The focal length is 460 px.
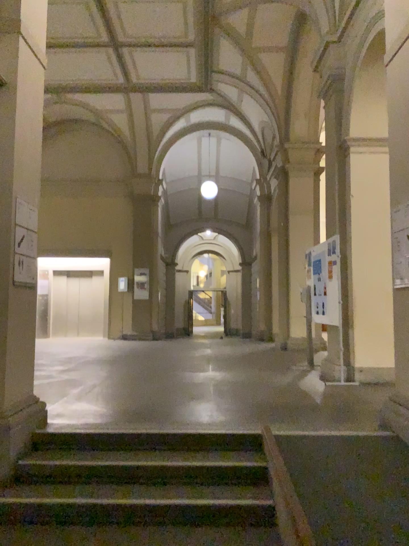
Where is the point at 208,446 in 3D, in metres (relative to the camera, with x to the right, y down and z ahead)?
(0.04, 1.41, 3.59)

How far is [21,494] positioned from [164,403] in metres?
1.96

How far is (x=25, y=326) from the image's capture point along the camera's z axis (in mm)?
3502

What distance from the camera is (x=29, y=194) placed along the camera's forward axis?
3523 millimetres

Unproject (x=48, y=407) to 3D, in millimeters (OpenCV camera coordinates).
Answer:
(-1528, 1384, 4496)

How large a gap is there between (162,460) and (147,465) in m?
0.12

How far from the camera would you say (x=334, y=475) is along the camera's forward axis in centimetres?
284

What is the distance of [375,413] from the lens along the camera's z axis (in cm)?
394

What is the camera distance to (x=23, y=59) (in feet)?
11.8

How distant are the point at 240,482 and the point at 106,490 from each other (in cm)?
93

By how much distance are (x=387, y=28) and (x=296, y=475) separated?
11.9 feet

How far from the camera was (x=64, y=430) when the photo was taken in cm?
375

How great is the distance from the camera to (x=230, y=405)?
474 cm

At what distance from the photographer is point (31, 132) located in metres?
3.61

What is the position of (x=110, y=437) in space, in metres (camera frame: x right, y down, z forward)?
(-0.74, 1.36, 3.65)

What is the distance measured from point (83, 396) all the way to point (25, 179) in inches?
97.2

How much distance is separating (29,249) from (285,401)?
3.05 meters

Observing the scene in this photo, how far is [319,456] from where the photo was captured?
313cm
